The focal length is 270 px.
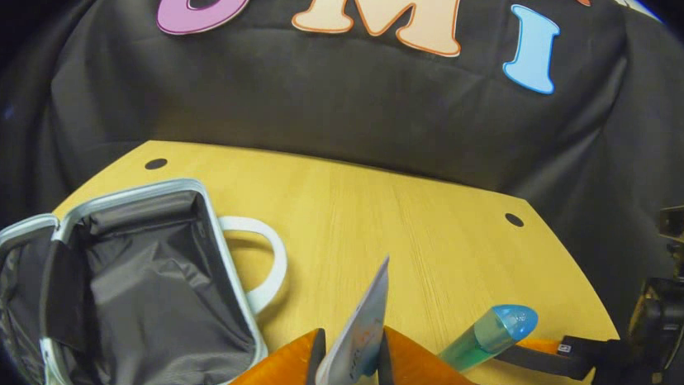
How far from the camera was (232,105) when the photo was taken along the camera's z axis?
1.789 feet

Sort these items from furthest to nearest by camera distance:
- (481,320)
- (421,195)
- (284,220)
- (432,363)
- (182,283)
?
(421,195) → (284,220) → (182,283) → (481,320) → (432,363)

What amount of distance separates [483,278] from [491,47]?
1.795 feet

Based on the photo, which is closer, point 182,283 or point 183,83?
point 182,283

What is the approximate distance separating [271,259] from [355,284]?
0.401ft

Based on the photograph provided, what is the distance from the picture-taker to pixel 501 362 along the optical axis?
0.230 metres

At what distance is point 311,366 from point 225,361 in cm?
17.4

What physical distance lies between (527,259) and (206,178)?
71.0 centimetres

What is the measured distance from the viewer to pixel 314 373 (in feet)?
0.273

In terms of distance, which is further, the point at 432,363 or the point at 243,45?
the point at 243,45

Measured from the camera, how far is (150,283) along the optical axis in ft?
0.787

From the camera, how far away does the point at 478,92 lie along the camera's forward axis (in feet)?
1.637

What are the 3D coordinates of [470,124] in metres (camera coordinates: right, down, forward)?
(0.293, -0.188, 0.546)

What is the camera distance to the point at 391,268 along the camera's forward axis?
1.226 feet

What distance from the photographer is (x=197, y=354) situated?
0.185m

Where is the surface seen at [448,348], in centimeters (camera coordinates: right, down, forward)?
(9.7, 16.0, 18.8)

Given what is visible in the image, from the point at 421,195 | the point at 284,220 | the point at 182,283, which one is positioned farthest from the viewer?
the point at 421,195

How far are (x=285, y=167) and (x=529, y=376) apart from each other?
0.650m

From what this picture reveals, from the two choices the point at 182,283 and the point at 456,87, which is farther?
the point at 456,87

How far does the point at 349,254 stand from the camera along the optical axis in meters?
0.385

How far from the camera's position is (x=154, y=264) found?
0.265m

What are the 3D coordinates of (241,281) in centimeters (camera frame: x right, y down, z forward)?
(-12.9, 12.4, 29.9)

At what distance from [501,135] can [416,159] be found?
23.1 centimetres
